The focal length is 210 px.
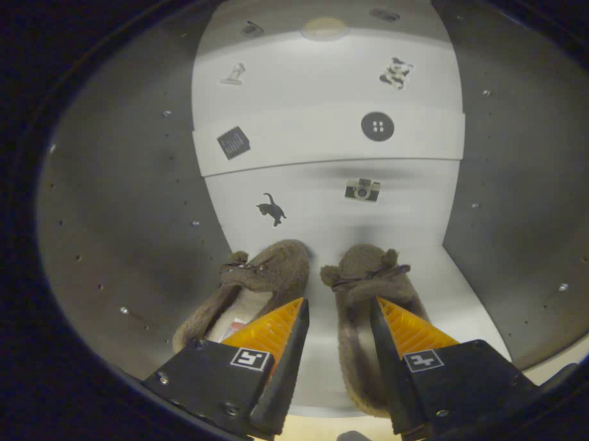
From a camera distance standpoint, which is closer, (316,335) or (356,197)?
(316,335)

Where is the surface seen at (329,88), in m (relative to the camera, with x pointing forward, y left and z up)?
(0.192, -0.029, 0.173)

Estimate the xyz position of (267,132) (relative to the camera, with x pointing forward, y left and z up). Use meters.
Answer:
(0.229, 0.037, 0.119)

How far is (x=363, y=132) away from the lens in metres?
0.212

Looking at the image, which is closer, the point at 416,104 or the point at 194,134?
the point at 416,104

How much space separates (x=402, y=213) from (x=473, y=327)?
19.7cm

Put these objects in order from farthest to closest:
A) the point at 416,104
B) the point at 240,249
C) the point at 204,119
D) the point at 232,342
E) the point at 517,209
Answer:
the point at 240,249 > the point at 204,119 > the point at 416,104 > the point at 517,209 > the point at 232,342

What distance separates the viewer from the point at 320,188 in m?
0.256

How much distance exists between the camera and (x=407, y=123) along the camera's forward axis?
0.640 ft

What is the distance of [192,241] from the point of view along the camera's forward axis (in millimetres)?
240

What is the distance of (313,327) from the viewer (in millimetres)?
203

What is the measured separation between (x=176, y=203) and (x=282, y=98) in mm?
181

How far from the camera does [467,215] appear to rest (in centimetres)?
20.4

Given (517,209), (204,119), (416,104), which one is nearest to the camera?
(517,209)

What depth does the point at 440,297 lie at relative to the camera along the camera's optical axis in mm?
194

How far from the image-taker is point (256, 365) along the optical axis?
0.213ft

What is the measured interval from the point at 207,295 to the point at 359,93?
1.116ft

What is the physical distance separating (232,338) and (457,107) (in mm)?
339

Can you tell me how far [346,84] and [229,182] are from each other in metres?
0.200

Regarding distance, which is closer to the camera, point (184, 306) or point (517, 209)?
point (517, 209)

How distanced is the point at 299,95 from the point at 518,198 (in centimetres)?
26.4

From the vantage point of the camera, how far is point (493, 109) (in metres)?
0.108

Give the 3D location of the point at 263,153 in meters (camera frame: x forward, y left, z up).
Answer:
(0.242, 0.041, 0.093)
